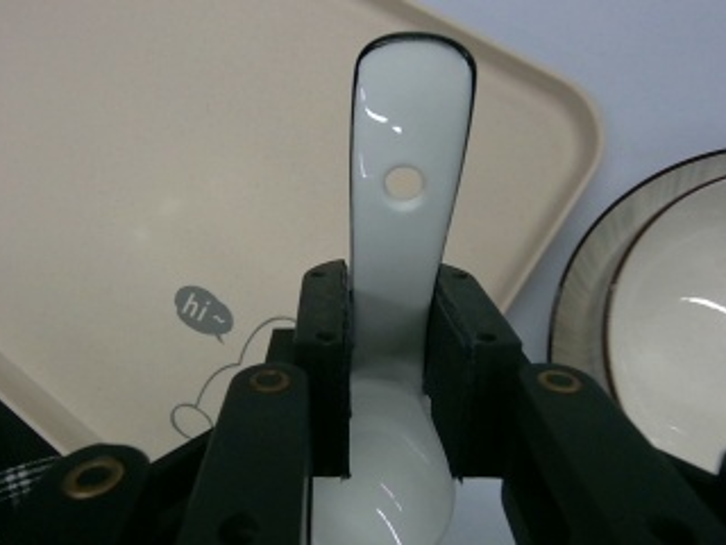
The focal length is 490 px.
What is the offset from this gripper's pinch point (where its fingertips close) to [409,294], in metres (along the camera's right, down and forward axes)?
(0.005, -0.002, -0.021)

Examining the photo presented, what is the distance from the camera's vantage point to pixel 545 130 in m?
0.233

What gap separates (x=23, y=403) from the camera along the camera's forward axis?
0.216 m

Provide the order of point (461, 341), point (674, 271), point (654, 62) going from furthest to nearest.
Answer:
point (654, 62), point (674, 271), point (461, 341)

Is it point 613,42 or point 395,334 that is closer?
point 395,334

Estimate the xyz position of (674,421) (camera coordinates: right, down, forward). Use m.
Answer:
(0.112, 0.054, 0.182)

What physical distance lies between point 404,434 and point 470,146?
17.2 cm

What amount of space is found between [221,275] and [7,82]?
6.71 inches

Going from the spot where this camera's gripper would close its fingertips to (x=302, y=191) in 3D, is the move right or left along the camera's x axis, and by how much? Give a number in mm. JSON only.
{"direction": "left", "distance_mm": 33}

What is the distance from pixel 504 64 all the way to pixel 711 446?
0.589 ft

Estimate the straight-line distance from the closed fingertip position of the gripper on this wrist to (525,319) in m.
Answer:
0.124

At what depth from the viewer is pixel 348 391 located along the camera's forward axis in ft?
0.256

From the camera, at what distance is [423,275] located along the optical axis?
9.0cm

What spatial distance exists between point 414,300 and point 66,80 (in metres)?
0.262

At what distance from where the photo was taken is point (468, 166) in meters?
0.232

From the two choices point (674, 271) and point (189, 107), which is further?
point (189, 107)

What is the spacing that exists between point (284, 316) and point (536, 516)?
0.167 meters

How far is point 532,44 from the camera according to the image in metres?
0.244

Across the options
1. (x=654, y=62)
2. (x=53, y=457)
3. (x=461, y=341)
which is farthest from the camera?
(x=654, y=62)

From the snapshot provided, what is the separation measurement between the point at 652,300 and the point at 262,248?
160 millimetres

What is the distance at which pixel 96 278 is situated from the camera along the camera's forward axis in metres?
0.234

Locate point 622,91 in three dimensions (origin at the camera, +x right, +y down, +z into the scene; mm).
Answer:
(122, -85, 235)

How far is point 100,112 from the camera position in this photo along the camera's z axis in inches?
9.96

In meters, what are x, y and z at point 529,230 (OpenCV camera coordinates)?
(0.074, -0.019, 0.223)

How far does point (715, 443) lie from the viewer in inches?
7.07

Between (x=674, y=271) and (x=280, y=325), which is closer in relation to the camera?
(x=674, y=271)

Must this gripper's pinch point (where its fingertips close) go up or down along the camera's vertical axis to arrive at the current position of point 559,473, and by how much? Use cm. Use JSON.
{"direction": "down", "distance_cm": 1.7}
